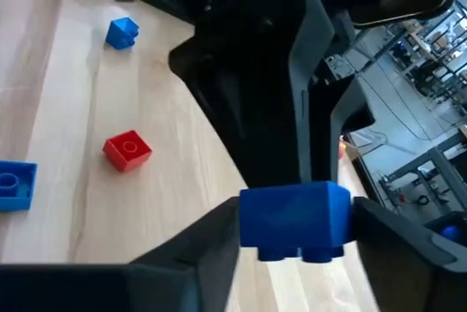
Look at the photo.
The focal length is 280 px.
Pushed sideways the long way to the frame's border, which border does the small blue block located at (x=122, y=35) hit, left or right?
right
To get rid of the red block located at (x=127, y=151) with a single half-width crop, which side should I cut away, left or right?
left
